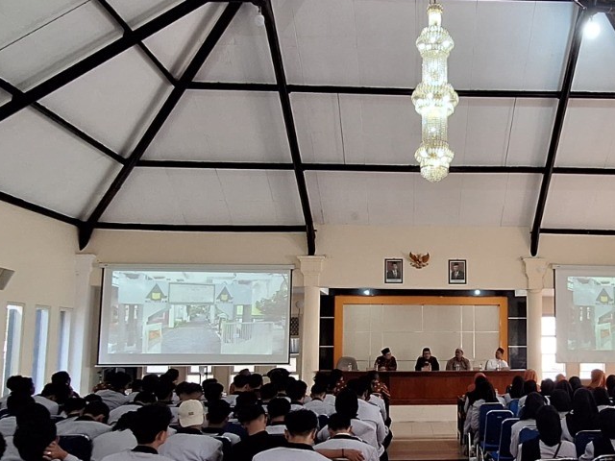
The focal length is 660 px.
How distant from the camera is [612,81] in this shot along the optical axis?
962 centimetres

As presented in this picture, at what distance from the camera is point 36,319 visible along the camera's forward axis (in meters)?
12.2

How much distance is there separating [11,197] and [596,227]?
996 cm

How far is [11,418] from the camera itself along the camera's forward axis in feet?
21.2

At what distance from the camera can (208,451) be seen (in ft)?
15.4

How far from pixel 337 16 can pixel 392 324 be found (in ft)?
23.7

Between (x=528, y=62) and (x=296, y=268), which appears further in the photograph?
(x=296, y=268)

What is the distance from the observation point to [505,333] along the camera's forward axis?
43.3ft

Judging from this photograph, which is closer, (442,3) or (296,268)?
(442,3)

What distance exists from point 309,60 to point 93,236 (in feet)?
18.9

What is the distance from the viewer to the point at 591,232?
12.3m

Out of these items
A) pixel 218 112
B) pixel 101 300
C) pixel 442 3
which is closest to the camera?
pixel 442 3

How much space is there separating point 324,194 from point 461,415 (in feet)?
15.7

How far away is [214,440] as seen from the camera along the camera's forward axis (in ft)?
16.0

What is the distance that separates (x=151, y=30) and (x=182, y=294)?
5.43m

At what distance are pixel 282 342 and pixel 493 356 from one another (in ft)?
14.9

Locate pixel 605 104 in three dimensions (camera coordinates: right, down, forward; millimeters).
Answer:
(4740, -2029, 9937)

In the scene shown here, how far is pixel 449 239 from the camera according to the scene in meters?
12.8

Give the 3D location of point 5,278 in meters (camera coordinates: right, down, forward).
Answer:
(-4.20, 0.74, 10.73)

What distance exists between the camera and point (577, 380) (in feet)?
27.8

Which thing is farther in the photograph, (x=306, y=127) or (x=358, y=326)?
(x=358, y=326)

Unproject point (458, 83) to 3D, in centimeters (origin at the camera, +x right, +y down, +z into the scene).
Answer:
(238, -228, 1015)

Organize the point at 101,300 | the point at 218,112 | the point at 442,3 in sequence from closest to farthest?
the point at 442,3 < the point at 218,112 < the point at 101,300
